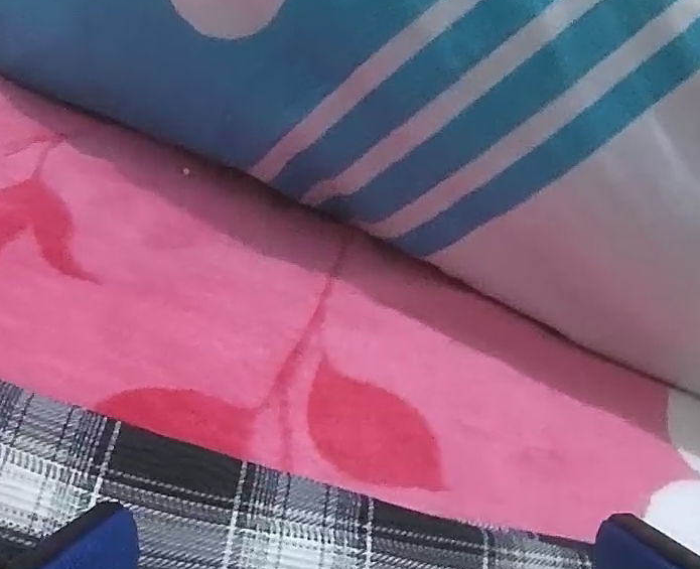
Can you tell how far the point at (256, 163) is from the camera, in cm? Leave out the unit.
31.1
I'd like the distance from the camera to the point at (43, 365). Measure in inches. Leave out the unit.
7.7
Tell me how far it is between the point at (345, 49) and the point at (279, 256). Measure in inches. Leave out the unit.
3.3
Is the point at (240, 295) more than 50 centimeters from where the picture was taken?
no
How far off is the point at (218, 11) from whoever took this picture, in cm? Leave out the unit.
28.0
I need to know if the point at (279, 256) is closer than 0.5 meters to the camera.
yes
